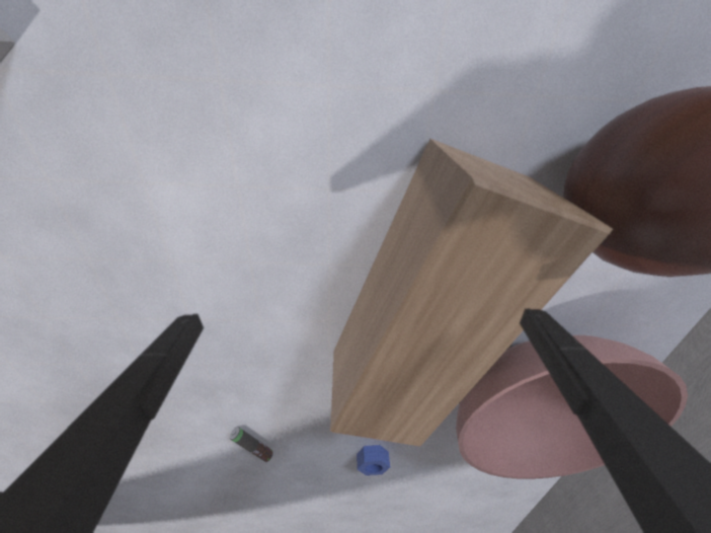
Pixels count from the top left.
Prompt: Work out how much farther the bowl located at <542, 416> lies from the camera than the block located at <450, 291> does.
Response: About 5.1 inches

Prompt: what is distance of the battery located at <251, 444> to the camera
Response: About 10.1 inches

Prompt: Can you tell how far the nut located at <372, 457> is from the camera?
Response: About 10.6 inches

Prompt: How far into the scene is the point at <39, 275>, counting from the camera?
Response: About 6.7 inches

Prompt: Please tell me whether the point at <46, 155> or the ball located at <651, 185> is farther from the camera.
Response: The point at <46, 155>

Prompt: Would you say the point at <54, 12> sits under 9 inches away from the camera? Answer yes or no.
Response: Yes

Prompt: How far back from the lens is the point at <670, 251>?
Response: About 4.0 inches

